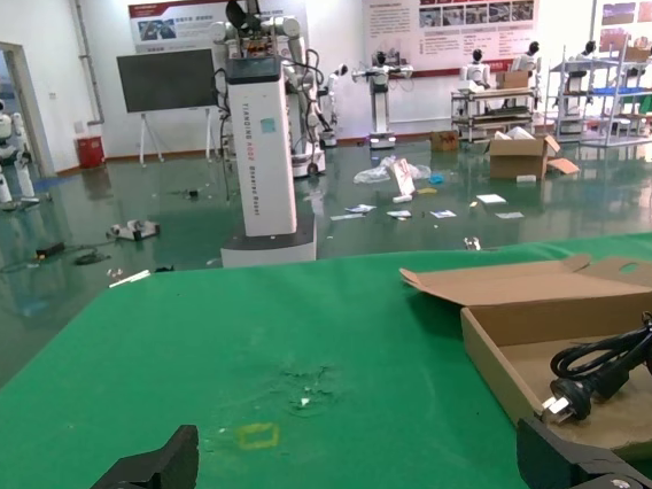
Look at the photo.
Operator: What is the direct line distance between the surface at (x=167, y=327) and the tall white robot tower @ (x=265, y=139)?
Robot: 1.88 m.
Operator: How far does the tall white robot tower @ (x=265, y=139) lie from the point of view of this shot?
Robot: 2.36 m.
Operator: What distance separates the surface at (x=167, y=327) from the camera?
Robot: 0.62 m.
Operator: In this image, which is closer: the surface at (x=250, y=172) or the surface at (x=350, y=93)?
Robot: The surface at (x=250, y=172).
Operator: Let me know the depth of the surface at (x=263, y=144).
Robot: 2.37 m.
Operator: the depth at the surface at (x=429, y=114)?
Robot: 6.31 m.
